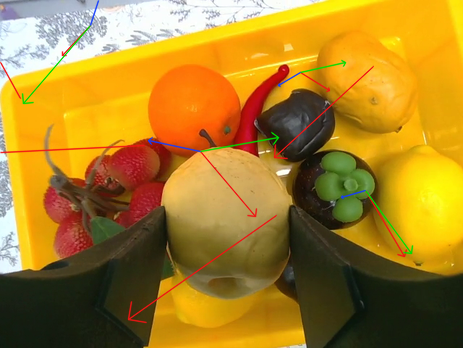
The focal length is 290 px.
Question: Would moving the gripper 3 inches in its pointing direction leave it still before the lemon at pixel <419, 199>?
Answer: no

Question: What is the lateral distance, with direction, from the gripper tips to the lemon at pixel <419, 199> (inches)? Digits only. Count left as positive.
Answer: -5.3

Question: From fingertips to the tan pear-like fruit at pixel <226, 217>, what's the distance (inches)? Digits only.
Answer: 1.1

